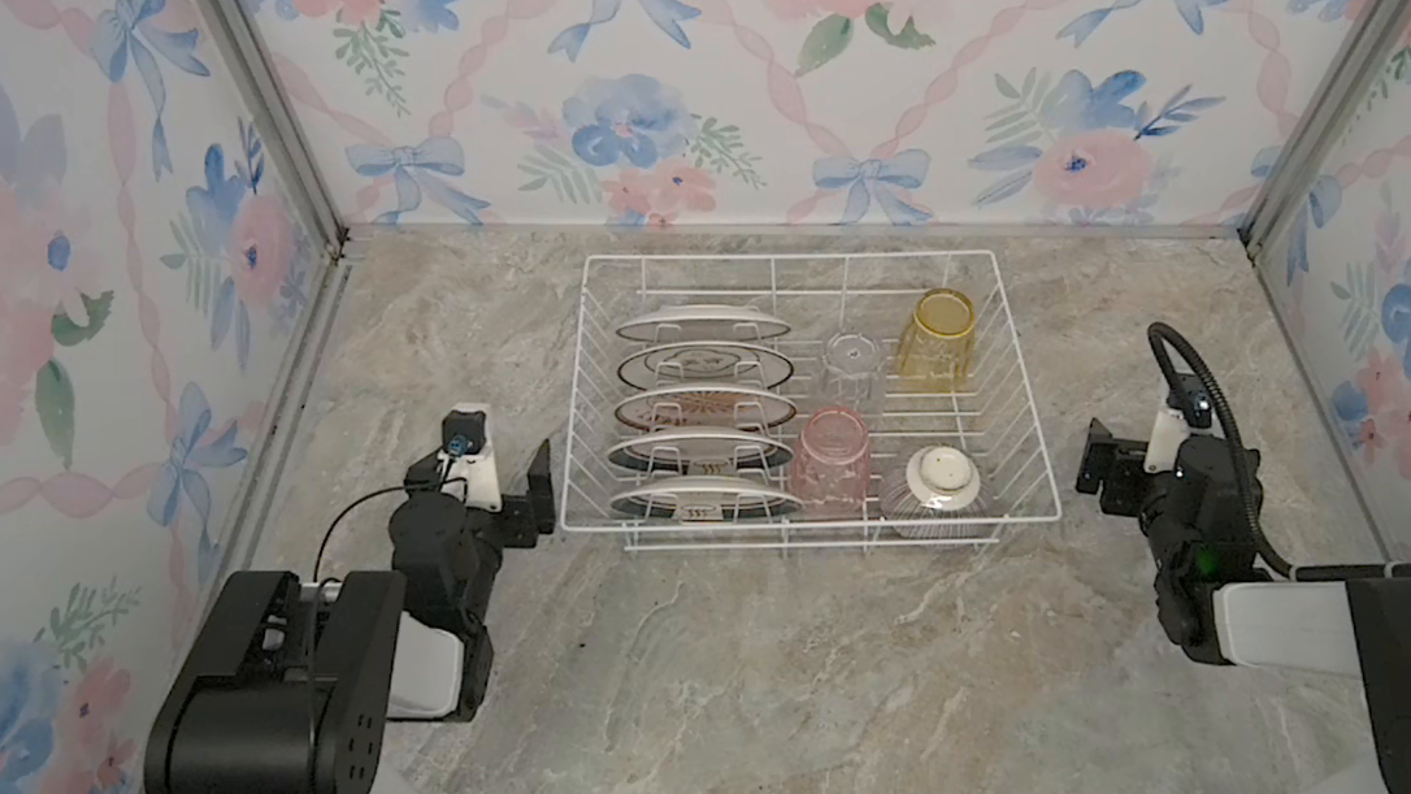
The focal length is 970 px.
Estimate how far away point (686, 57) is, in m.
1.076
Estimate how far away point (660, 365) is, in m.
0.999
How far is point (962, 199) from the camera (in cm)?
123.1
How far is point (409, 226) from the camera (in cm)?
125.3
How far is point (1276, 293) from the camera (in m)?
1.235
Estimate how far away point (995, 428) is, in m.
1.004
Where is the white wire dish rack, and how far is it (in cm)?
(826, 402), 99.1 cm
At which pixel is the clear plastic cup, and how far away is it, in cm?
(850, 360), 96.6 cm
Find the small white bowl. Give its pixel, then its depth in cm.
(941, 478), 92.2 cm
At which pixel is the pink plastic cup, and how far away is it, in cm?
(830, 467), 90.0 cm
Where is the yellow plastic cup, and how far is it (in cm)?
(933, 355), 100.5 cm
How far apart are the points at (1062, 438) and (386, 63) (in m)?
0.848
